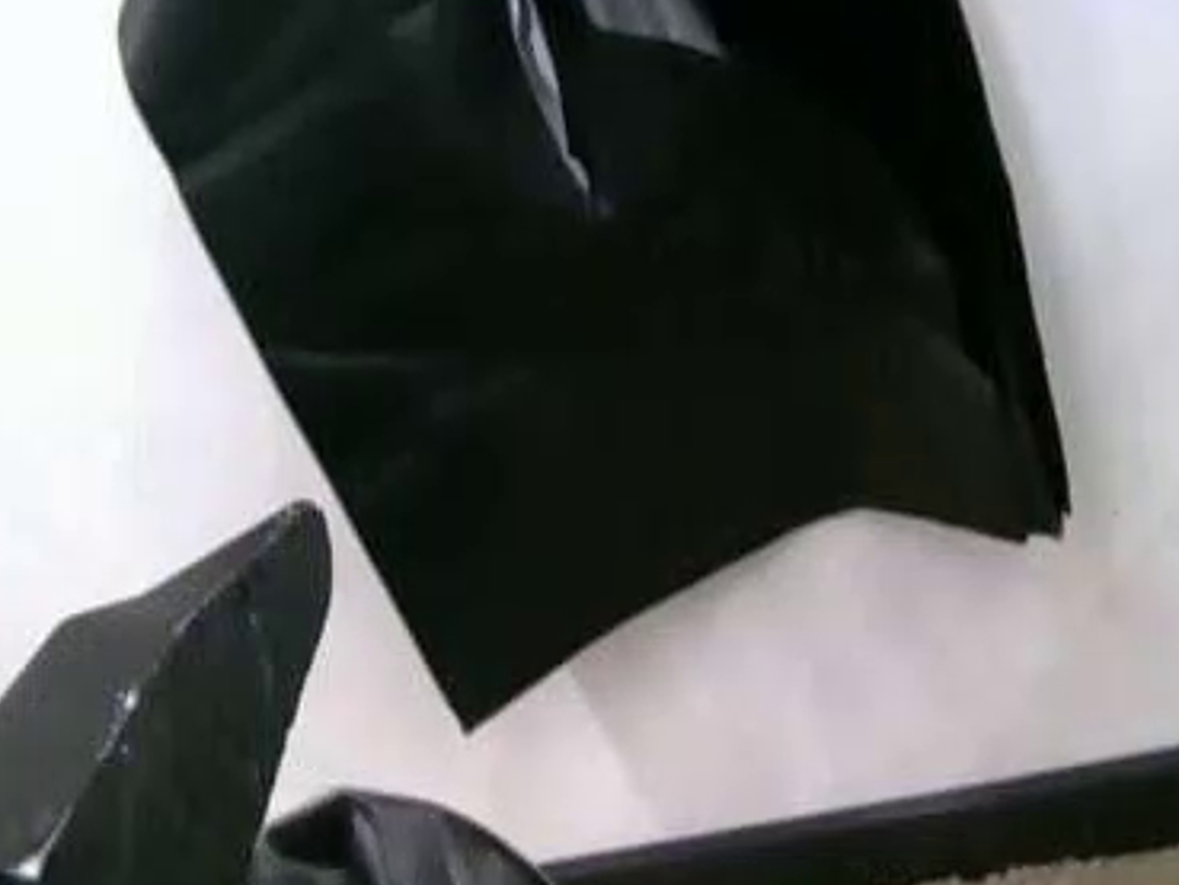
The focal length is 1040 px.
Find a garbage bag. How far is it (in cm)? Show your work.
Location: (413, 71)
Edge pixels: (223, 274), (963, 28)
Apparent size = √((963 - 223)² + (274 - 28)²) = 780 px
Physical size ≈ 28.4 cm
Distance from the camera = focal length × physical size / apparent size = 1040 × 28.4 / 780 = 37.9 cm
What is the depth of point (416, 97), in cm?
38.6
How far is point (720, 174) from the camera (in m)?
0.372
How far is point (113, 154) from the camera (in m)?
0.494
